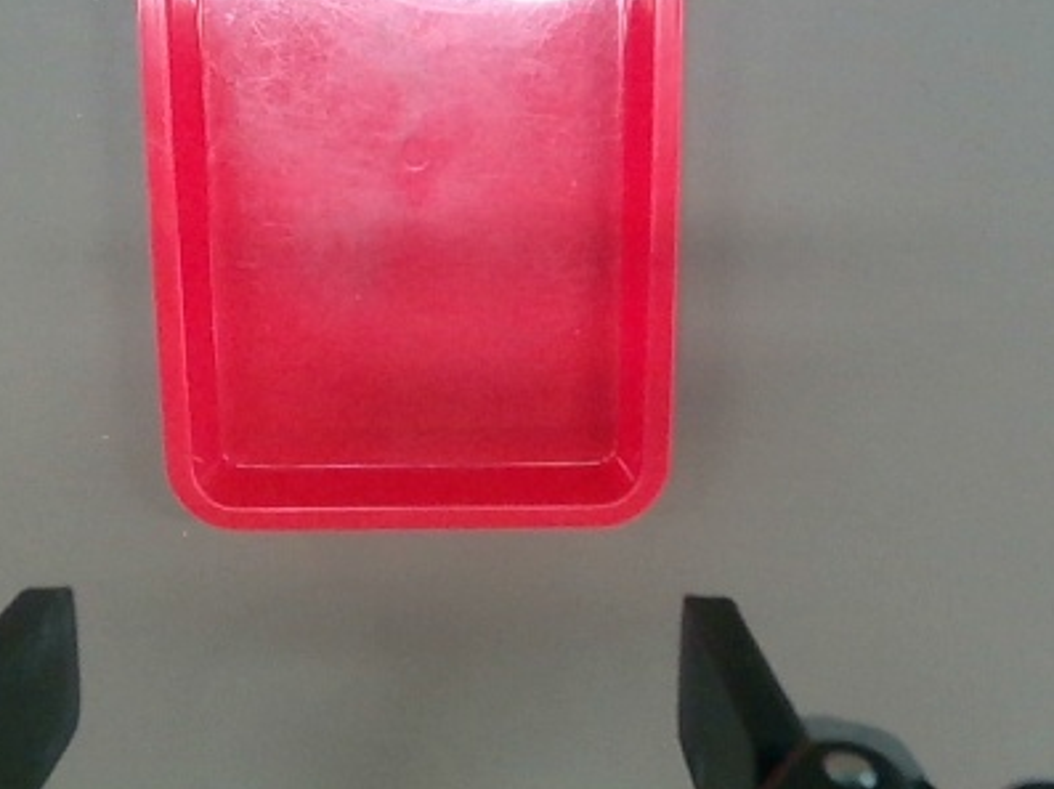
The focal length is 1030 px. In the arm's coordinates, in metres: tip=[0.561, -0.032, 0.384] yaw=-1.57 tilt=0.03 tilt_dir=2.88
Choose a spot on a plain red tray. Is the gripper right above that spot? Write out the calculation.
Plain red tray: pixel (410, 75)
Spot straight below the gripper: (433, 254)
Offset right in the image ~ -0.010 m
Offset up in the image ~ 0.094 m
Image right, in the arm's axes = (cos(yaw), sin(yaw)) = (cos(-1.57), sin(-1.57)) = (0.001, -1.000)
Image up, in the arm's axes = (-sin(yaw), cos(yaw)) = (1.000, 0.001)
Move = offset right * image right + offset up * image up = -0.010 * (0.001, -1.000) + 0.094 * (1.000, 0.001) = (0.094, 0.010) m
Goal = tip + move = (0.561, -0.032) + (0.094, 0.010) = (0.655, -0.022) m
Distance to move = sqrt(0.094**2 + 0.010**2) = 0.095 m
Lined up (within 0.02 m)? 0.095 >= 0.02, so no
